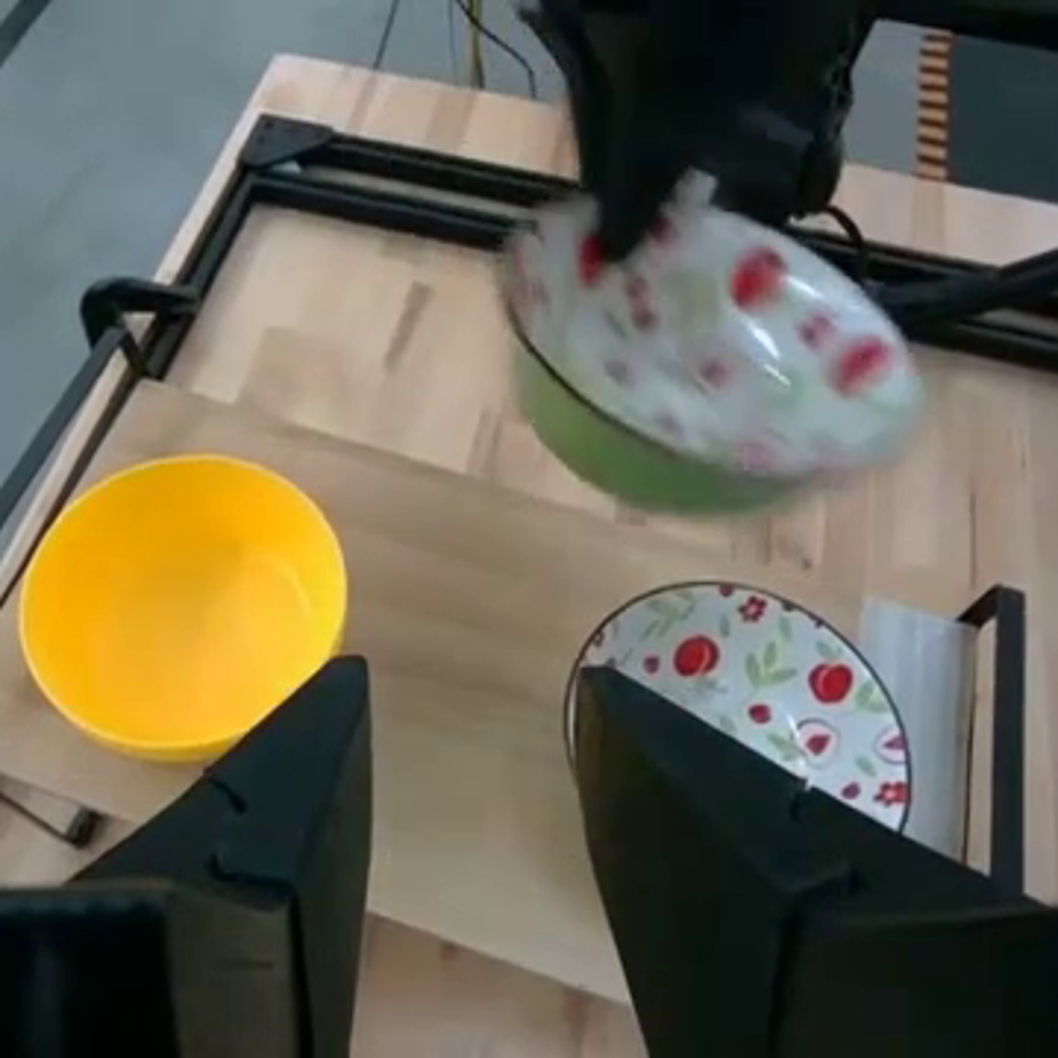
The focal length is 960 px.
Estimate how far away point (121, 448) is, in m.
0.455
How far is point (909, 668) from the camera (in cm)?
43.1
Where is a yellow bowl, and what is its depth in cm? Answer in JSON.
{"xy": [186, 577], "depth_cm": 42.1}
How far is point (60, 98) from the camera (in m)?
2.000
